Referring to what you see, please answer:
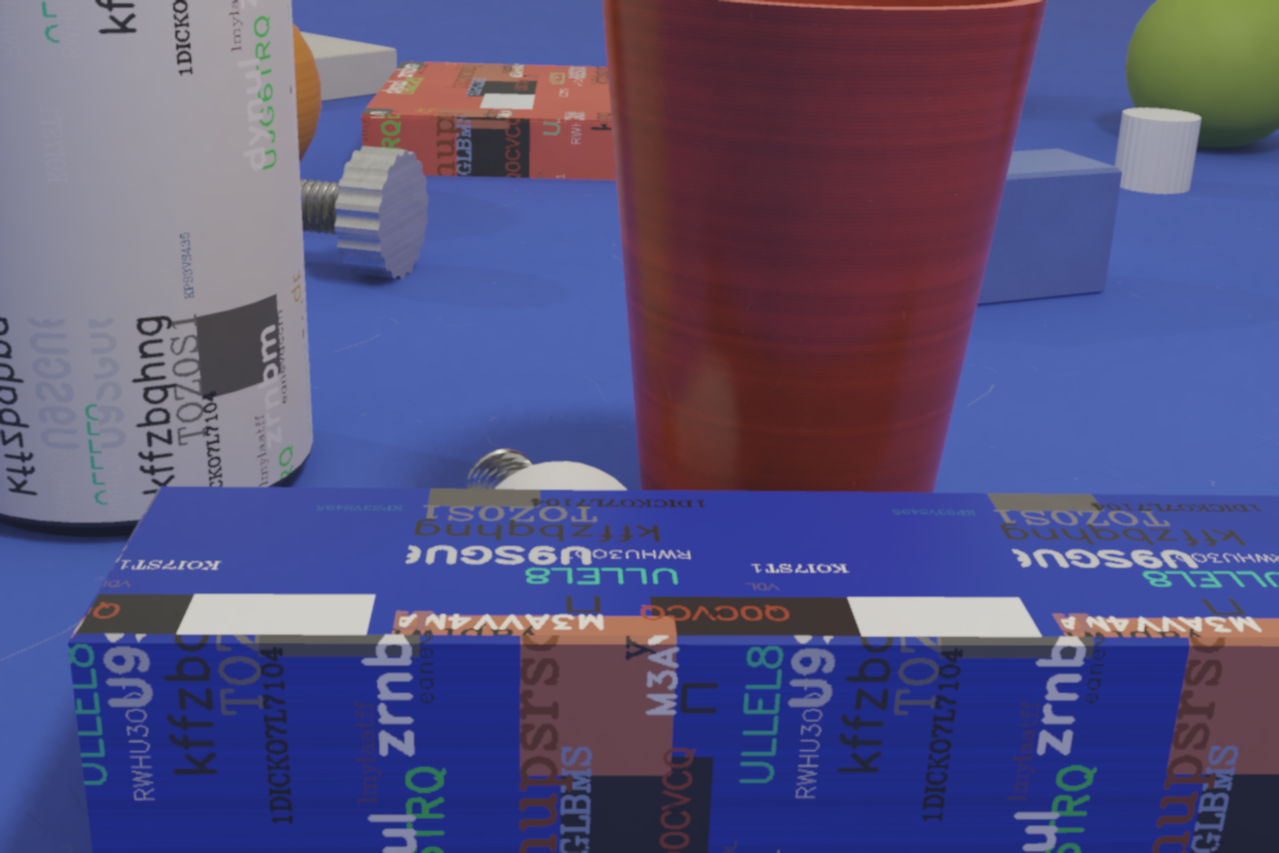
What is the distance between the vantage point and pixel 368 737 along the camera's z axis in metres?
0.19

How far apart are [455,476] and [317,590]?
5.08 inches

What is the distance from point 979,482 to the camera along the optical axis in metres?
0.33

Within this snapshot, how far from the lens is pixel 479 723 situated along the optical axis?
19.4 centimetres

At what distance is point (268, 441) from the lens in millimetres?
306

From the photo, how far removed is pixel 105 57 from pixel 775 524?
139 millimetres

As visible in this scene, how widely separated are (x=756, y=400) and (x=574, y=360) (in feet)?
0.49

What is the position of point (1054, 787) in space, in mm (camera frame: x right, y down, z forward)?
(54, 47, 202)

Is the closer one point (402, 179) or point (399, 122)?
point (402, 179)

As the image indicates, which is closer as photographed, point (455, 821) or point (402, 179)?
point (455, 821)

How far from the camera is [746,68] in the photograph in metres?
0.23

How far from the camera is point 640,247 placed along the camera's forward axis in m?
0.26

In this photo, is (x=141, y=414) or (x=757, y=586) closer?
(x=757, y=586)

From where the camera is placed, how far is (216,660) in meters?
0.19

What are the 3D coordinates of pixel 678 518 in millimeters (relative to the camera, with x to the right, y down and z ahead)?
(6, 13, 224)

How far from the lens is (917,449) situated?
0.27 metres

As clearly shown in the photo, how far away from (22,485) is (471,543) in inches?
4.67
